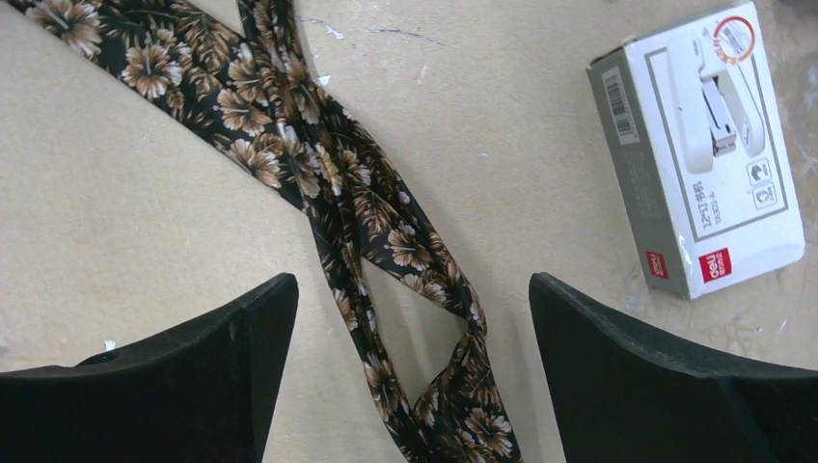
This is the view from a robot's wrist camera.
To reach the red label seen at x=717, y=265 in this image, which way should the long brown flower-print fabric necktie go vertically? down
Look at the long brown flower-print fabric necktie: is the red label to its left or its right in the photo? right
